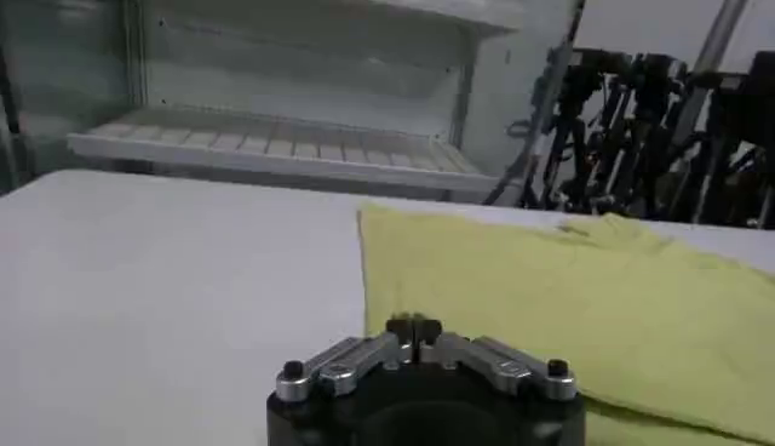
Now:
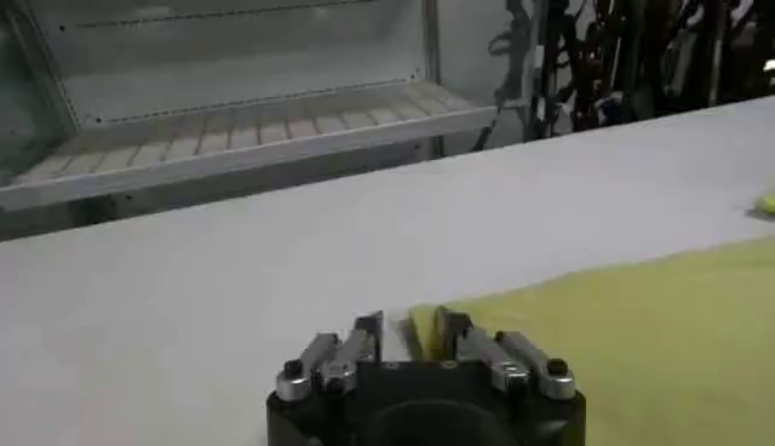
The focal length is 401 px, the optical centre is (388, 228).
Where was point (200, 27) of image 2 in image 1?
[271, 50]
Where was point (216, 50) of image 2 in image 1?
[277, 71]
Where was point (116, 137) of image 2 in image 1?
[176, 119]
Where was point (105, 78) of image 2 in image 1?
[180, 70]
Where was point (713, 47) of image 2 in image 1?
[703, 180]
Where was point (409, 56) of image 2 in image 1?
[439, 119]
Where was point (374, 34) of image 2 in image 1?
[414, 93]
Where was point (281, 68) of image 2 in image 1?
[327, 100]
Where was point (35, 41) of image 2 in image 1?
[137, 29]
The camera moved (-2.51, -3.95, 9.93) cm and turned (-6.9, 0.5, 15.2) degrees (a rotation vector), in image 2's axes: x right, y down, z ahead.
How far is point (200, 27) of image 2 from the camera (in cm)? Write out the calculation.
Match in image 1: (271, 50)
Lens distortion: small
With the camera's turn undone = (271, 50) rotated by (6.9, -0.5, -15.2) degrees = (208, 29)
Disparity in x = 208 - 200 = 8 px, too small to triangulate
Depth: about 92.3 cm
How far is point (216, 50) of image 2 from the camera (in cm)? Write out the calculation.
Match in image 1: (277, 71)
Lens distortion: small
With the camera's turn undone = (277, 71) rotated by (6.9, -0.5, -15.2) degrees = (221, 50)
Disparity in x = 221 - 216 = 5 px, too small to triangulate
Depth: about 95.6 cm
